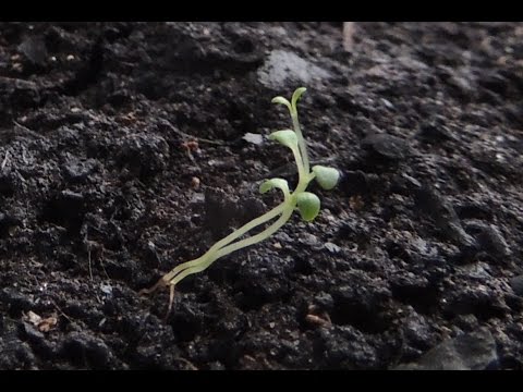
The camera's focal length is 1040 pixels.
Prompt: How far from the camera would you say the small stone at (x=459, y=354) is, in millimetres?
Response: 113

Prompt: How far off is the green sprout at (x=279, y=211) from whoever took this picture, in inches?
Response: 4.6

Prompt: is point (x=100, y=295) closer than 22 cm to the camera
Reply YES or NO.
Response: YES

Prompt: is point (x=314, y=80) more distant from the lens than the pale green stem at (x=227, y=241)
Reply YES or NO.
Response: YES

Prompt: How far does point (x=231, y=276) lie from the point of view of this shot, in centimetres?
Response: 11.9

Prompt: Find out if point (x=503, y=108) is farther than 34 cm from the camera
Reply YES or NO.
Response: NO

